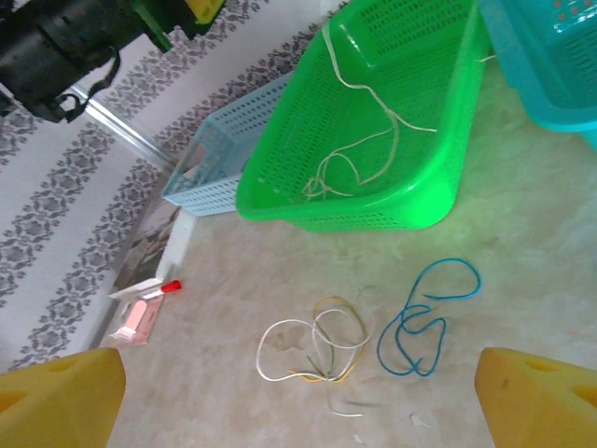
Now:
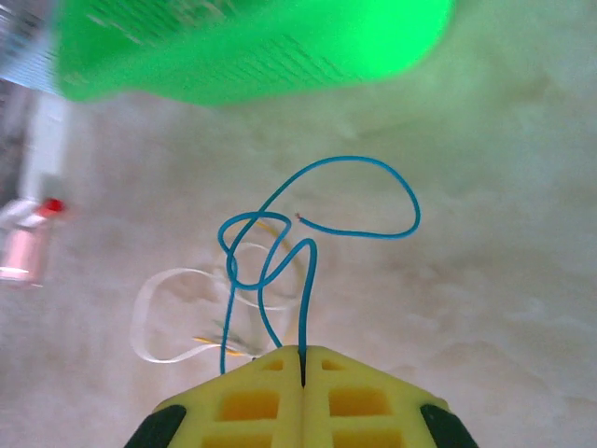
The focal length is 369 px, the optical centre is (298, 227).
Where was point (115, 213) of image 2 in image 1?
[227, 293]
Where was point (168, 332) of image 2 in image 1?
[264, 371]
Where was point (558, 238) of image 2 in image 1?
[500, 310]
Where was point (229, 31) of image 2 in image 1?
[356, 204]
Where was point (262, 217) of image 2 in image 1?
[341, 298]
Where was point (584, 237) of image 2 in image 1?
[511, 310]
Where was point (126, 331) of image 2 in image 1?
[227, 373]
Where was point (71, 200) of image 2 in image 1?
[185, 283]
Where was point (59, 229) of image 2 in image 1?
[170, 302]
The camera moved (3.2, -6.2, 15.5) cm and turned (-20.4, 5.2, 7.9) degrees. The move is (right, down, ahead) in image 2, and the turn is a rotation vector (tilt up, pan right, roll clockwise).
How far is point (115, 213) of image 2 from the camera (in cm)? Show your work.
In image 1: (227, 293)
Lens distortion: small
Without the rotation = (227, 293) rotated by (20.4, -5.2, -7.9) degrees = (193, 172)
Shift in x = 193 - 115 = 78 px
Pixels from centre = 193 - 298 = -105 px
Depth = (focal length × move right - pixels from centre × move ahead) / shift = (369 × 3.2 - (-105) × 15.5) / 78 = (1180.8 - (-1627.5)) / 78 = 2808.3 / 78 = 36.0 cm
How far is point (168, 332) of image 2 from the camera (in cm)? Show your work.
In image 1: (264, 371)
Lens distortion: small
Without the rotation = (264, 371) rotated by (20.4, -5.2, -7.9) degrees = (243, 239)
Shift in y = 239 - 332 = -93 px
Pixels from centre = 239 - 227 = 12 px
Depth = (focal length × move down - pixels from centre × move ahead) / shift = (369 × (-6.2) - 12 × 15.5) / (-93) = (-2287.8 - 186) / (-93) = -2473.8 / (-93) = 26.6 cm
